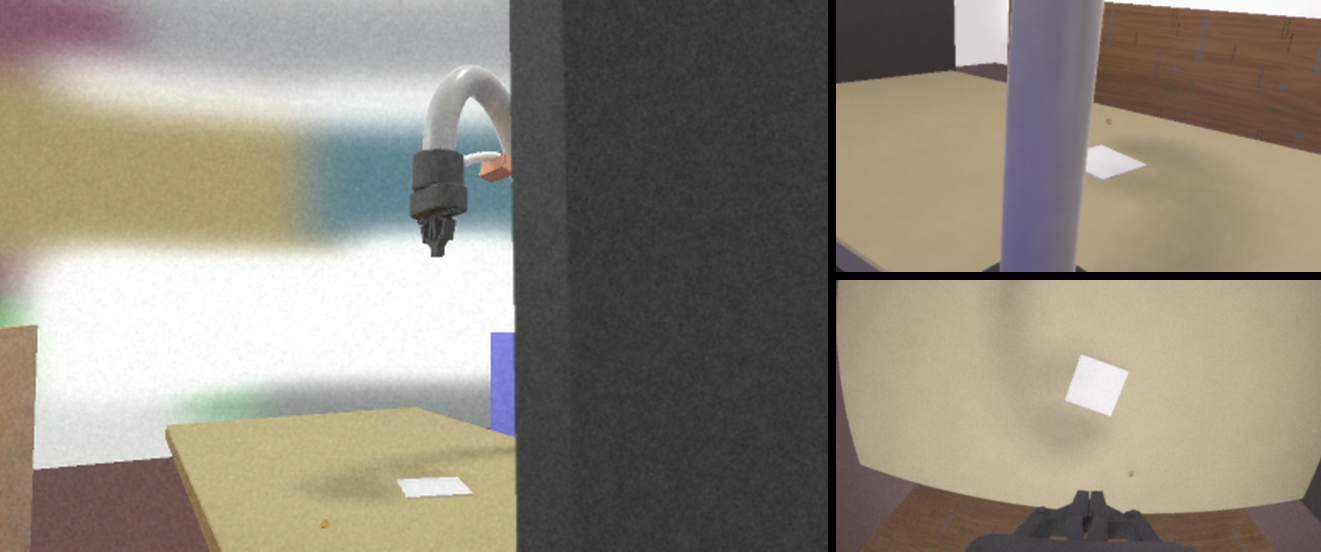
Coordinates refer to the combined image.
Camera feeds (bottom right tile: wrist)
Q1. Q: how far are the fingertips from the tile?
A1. Something like 296 mm.

